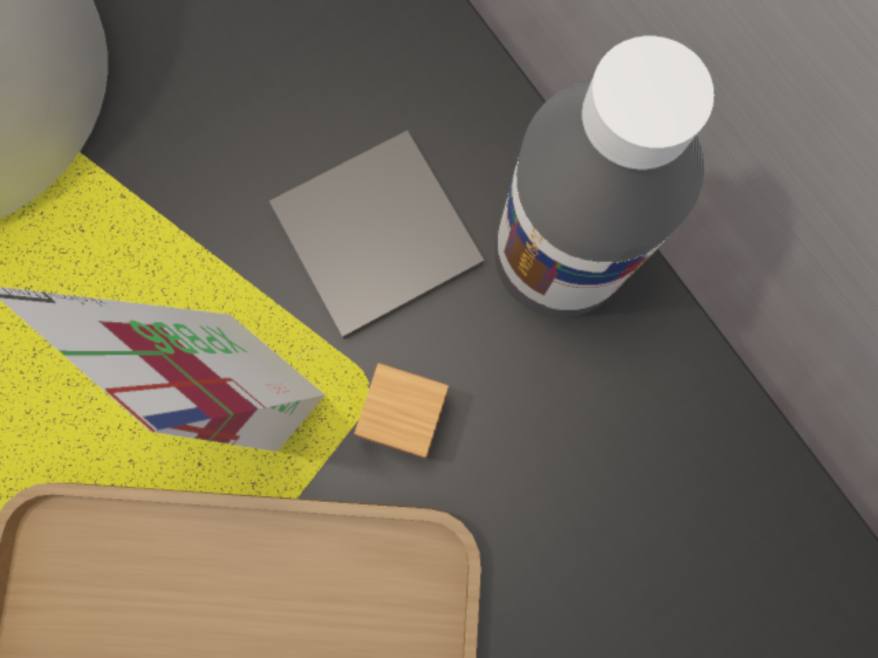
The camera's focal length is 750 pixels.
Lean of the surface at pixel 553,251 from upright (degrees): 0
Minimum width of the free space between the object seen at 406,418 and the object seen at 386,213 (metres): 0.020
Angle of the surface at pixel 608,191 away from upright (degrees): 28
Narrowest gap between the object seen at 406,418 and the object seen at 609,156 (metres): 0.049
